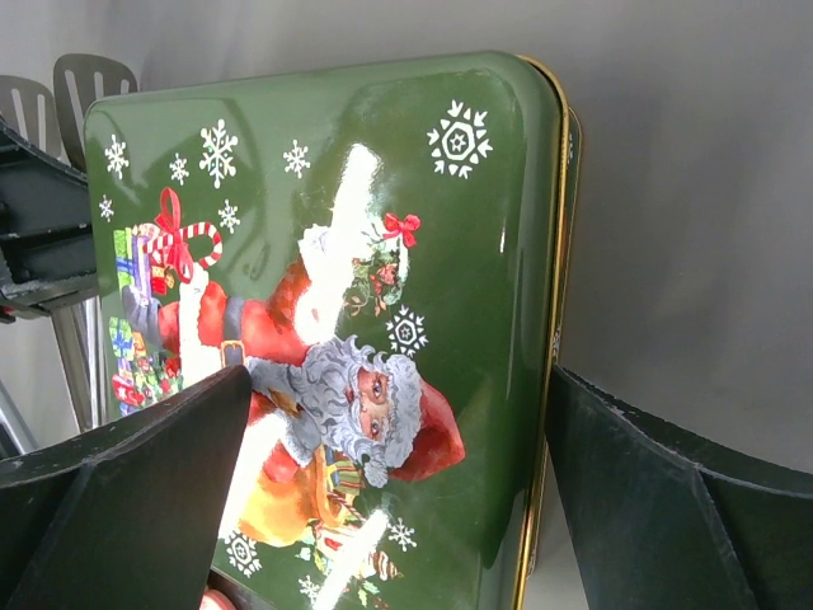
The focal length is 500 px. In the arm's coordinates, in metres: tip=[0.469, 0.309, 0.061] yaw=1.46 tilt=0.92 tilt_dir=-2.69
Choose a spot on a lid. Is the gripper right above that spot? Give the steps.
Lid: pixel (343, 231)
Spot straight below the gripper: (392, 377)
Error right in the picture ≈ -0.008 m
Error up in the picture ≈ 0.042 m
Picture right, in the arm's axes = (cos(yaw), sin(yaw)) = (cos(1.46), sin(1.46)) = (0.111, 0.994)
Picture up, in the arm's axes = (-sin(yaw), cos(yaw)) = (-0.994, 0.111)
Move = error right × picture right + error up × picture up = -0.008 × (0.111, 0.994) + 0.042 × (-0.994, 0.111) = (-0.043, -0.003) m
Goal = tip + move = (0.469, 0.309) + (-0.043, -0.003) = (0.426, 0.306) m
Length of the move = √((-0.043)² + (-0.003)²) = 0.043 m
Lined up (within 0.02 m)? 0.043 ≥ 0.02, so no
